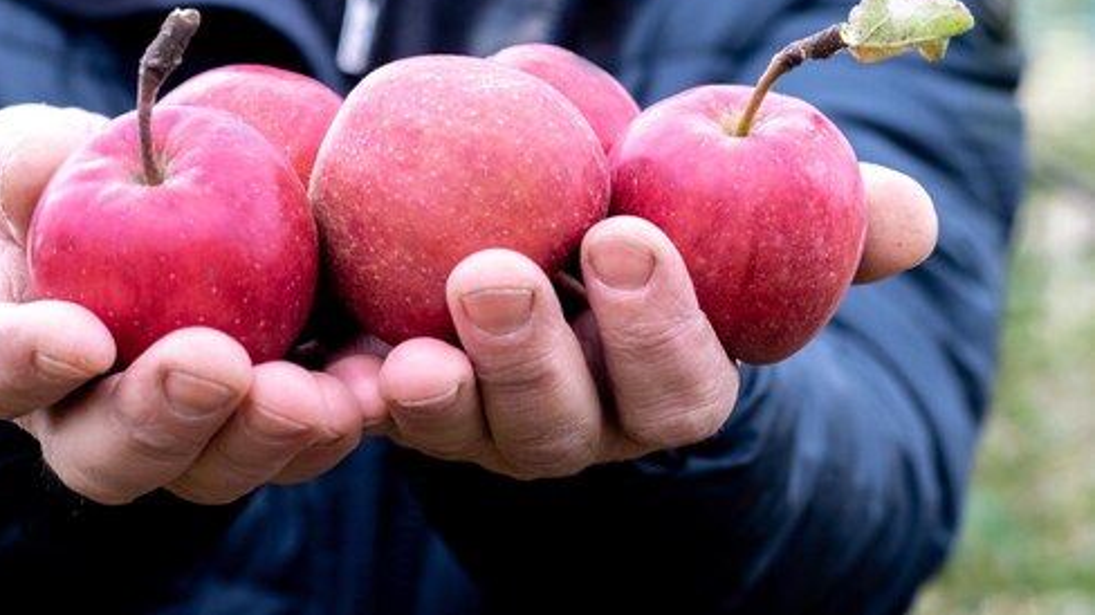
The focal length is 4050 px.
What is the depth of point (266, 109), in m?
0.991
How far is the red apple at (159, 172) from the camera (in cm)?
92.7
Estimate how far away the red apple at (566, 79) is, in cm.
100.1
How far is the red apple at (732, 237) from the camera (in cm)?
94.8
